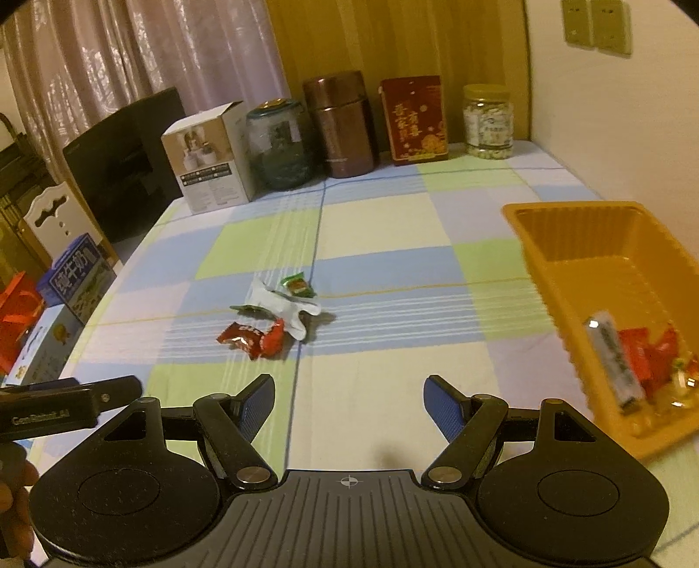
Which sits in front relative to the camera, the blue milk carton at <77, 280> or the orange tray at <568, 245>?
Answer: The orange tray
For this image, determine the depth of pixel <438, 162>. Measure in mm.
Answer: About 557 mm
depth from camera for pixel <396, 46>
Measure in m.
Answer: About 0.477 m
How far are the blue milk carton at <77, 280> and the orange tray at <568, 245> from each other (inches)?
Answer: About 43.1 in
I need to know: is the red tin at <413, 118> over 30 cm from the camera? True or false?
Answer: True
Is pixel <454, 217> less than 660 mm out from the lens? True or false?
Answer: True
